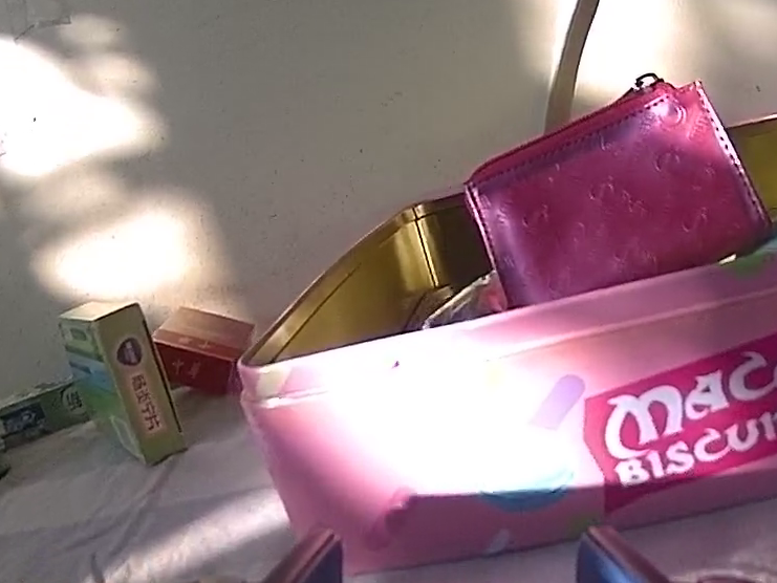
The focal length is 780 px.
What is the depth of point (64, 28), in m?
0.479
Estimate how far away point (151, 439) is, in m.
0.376
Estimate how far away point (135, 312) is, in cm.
36.9
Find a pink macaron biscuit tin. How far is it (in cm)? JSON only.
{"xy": [714, 402], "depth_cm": 20.2}
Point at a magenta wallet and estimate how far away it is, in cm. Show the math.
Position in the image: (609, 202)
Edge pixels: (491, 265), (734, 145)
Size in the image = √((734 − 491)² + (265 − 145)²) = 271 px
Physical size ≈ 10.0 cm
Distance from the camera = focal length × physical size ÷ size in the image = 780 × 10.0 ÷ 271 = 28.8 cm
